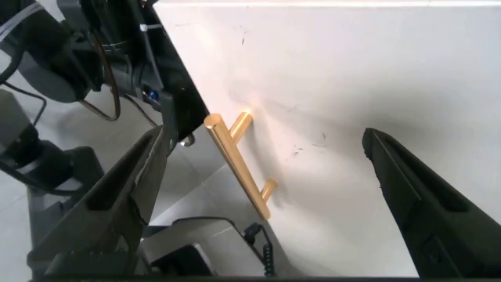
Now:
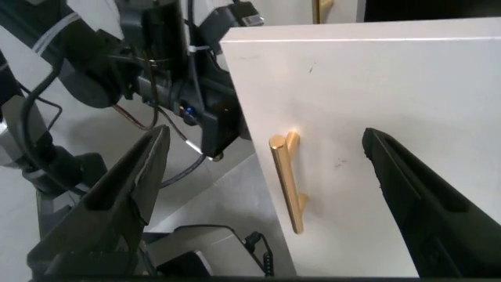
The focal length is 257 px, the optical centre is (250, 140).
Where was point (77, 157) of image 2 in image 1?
[66, 152]
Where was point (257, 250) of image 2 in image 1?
[256, 242]
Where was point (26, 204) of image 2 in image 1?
[18, 200]
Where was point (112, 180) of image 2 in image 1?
on the gripper
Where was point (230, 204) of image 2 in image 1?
[231, 194]
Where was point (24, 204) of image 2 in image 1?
[17, 201]
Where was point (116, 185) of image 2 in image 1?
on the gripper
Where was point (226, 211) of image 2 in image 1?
[227, 202]
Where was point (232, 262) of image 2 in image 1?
[231, 255]
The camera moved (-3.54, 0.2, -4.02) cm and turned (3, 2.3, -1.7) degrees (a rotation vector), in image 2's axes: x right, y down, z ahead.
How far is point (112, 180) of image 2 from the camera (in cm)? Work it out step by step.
Match in image 1: it moves with the camera, so can't triangulate
Estimated depth ≈ 8.3 cm
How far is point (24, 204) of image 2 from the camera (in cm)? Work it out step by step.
Match in image 1: (17, 201)
Lens distortion: small
With the camera's turn undone = (17, 201) rotated by (-3, -2.3, 1.7) degrees = (-8, 211)
Disparity in x = -8 − 24 = -32 px
Pixels from centre = -8 − 250 = -258 px
Depth = (focal length × move right − pixels from centre × move ahead) ÷ disparity = (257 × (-3.54) − (-258) × (-4.02)) ÷ (-32) = (-909.78 − 1037.16) ÷ (-32) = -1946.94 ÷ (-32) = 60.8 cm
